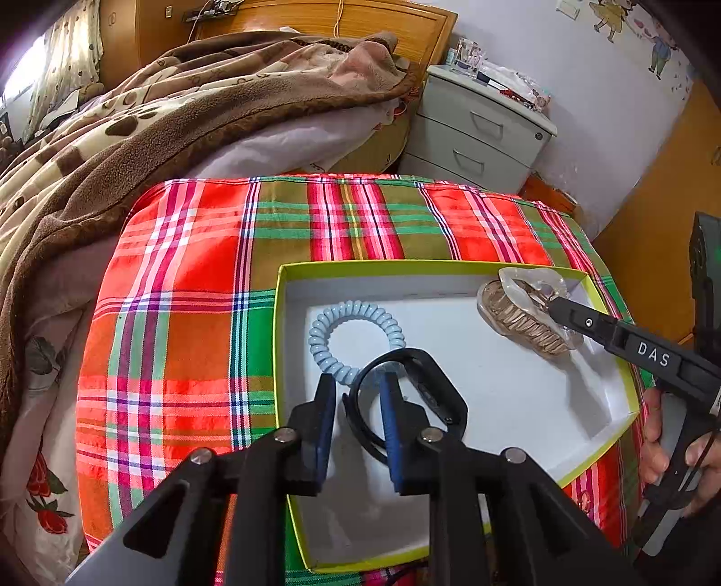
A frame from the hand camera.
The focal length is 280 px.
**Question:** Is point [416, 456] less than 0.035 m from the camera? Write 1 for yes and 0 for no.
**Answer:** 0

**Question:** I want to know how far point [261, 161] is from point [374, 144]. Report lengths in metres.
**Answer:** About 0.39 m.

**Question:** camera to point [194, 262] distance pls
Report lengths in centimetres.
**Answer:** It's roughly 16 cm from the lens.

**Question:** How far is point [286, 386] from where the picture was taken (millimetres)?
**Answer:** Point [286, 386] sits about 138 mm away.

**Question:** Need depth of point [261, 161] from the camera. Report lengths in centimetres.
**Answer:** 33 cm or so.

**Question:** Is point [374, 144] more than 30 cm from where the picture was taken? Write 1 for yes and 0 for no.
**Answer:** 1

